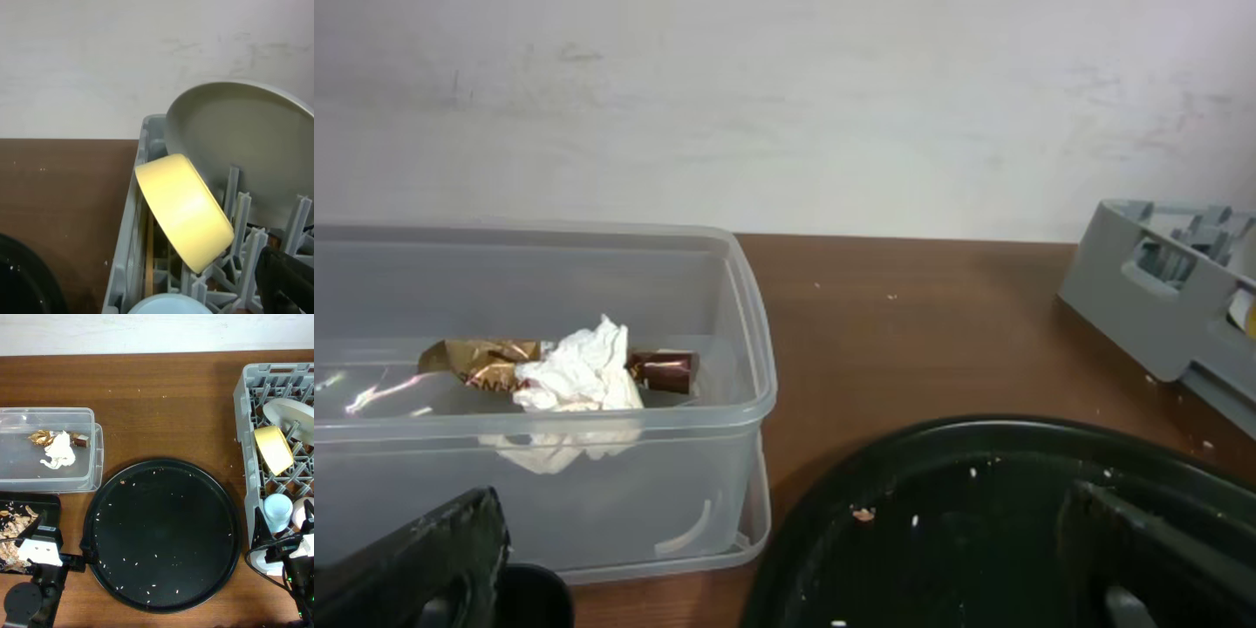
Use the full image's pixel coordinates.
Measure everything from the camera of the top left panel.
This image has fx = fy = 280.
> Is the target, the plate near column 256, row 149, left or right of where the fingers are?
Right.
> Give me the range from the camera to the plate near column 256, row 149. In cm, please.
29.1 centimeters.
